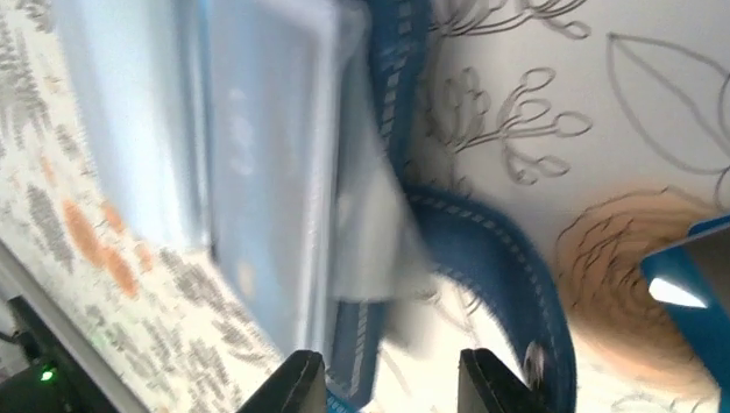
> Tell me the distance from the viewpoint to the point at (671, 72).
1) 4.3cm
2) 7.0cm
2
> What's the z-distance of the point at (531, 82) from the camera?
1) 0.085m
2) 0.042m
1
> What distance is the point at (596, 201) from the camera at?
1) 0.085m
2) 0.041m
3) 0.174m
1
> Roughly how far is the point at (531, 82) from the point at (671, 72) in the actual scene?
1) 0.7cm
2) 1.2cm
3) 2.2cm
3
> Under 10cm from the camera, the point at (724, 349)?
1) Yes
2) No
1
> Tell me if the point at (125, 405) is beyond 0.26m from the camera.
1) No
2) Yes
2
